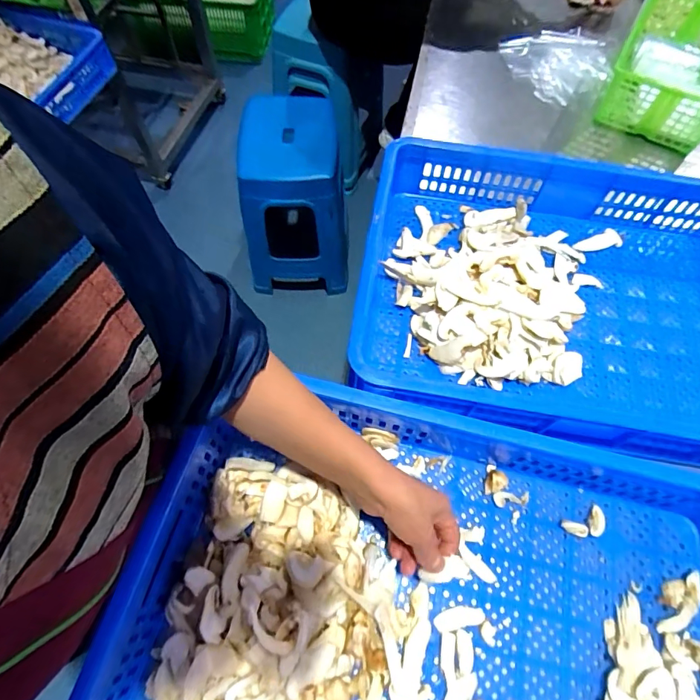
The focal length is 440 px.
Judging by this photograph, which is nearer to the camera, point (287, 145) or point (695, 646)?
point (695, 646)

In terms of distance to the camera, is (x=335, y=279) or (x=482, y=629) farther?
(x=335, y=279)

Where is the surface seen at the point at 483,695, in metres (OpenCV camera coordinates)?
(0.134, 0.348, 0.442)

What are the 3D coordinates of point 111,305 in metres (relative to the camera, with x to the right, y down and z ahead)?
(-0.113, -0.021, 0.209)

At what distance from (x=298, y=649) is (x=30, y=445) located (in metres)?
0.347

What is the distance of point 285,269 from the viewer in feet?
4.546

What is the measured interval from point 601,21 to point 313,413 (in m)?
1.223

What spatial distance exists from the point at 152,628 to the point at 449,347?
0.455 meters

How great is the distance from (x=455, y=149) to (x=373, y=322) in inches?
11.42

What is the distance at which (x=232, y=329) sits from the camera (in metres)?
0.361

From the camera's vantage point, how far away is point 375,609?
0.445 meters

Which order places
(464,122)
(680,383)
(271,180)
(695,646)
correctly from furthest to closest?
(271,180), (464,122), (680,383), (695,646)

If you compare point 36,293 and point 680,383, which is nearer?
point 36,293

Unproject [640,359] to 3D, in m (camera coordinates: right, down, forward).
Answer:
(0.412, 0.013, 0.623)

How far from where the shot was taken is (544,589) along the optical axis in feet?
1.586

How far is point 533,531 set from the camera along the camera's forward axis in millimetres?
507

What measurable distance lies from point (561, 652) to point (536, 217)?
0.603 meters

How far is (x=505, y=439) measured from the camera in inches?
18.12

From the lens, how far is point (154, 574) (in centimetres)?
42.8

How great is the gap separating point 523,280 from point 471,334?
0.462ft

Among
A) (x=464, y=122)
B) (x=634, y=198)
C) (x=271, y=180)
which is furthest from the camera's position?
(x=271, y=180)

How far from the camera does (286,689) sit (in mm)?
415

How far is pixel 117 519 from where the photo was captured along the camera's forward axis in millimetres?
250
